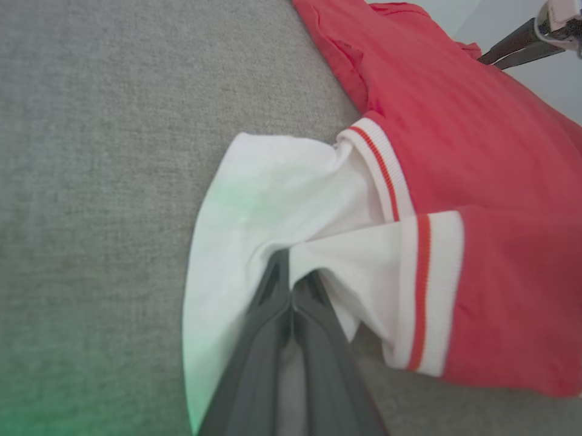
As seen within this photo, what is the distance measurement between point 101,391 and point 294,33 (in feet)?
0.57

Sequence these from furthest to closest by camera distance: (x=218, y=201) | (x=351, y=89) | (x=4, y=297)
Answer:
(x=351, y=89)
(x=218, y=201)
(x=4, y=297)

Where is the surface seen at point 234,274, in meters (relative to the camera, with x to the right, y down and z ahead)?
(-0.016, 0.016, 0.084)

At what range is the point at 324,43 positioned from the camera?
15.8cm

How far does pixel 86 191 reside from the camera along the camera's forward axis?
8.1 cm

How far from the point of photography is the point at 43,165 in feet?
0.26

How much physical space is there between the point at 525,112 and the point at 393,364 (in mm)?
204

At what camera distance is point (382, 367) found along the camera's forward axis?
0.09 metres

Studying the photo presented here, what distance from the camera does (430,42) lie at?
192 mm

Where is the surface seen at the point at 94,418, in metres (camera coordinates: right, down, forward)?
(-0.042, 0.043, 0.063)

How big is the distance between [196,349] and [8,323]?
1.60 inches

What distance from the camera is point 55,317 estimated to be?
0.07 meters

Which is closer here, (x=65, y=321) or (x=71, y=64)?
(x=65, y=321)

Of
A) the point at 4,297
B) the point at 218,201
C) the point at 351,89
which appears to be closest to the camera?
the point at 4,297

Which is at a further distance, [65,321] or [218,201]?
[218,201]

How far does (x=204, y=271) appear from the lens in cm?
8.2

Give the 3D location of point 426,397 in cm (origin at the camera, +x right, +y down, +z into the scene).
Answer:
(4.2, 5.7, 9.4)

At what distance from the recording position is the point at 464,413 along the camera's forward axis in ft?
0.32

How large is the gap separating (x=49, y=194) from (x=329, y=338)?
80 millimetres

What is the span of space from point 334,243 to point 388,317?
1.01 inches

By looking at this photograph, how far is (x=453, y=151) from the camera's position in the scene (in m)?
0.14

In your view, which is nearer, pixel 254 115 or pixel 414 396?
pixel 414 396
